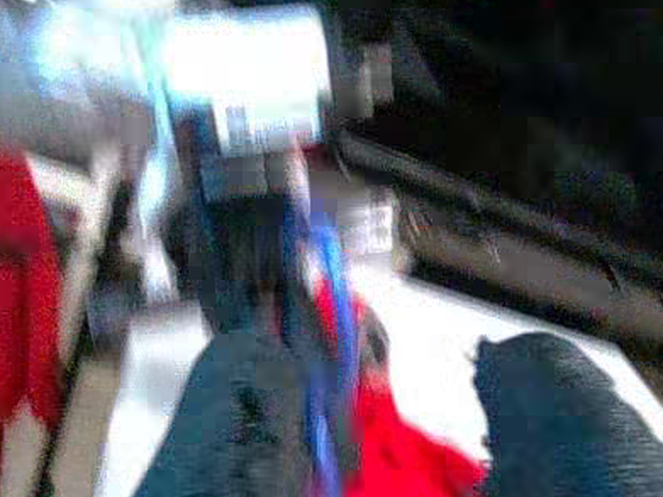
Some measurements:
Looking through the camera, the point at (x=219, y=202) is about 257mm away.
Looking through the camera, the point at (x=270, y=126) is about 260mm away.
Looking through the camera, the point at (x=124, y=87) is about 279mm away.
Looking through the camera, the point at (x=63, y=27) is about 287mm away.
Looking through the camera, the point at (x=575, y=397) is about 78mm away.
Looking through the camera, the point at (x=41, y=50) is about 288mm away.
